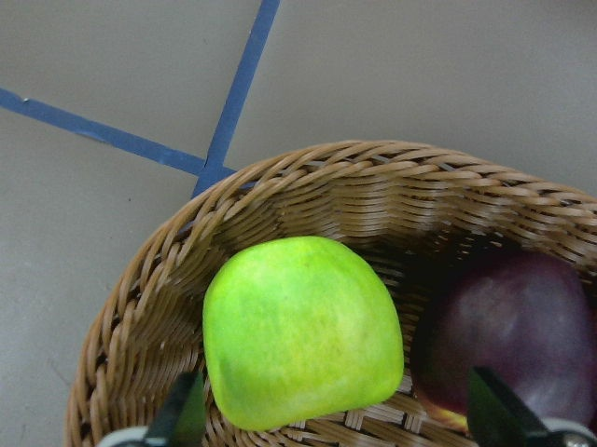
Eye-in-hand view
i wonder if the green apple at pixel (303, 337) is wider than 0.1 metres nope
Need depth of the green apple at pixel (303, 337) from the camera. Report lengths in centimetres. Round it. Close to 16 centimetres.
